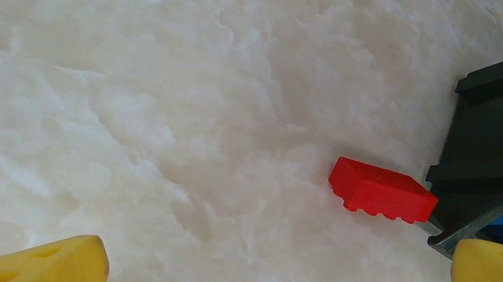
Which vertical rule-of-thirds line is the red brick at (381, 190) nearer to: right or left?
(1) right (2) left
(1) right
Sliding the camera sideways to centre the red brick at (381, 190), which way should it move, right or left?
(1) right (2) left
(1) right
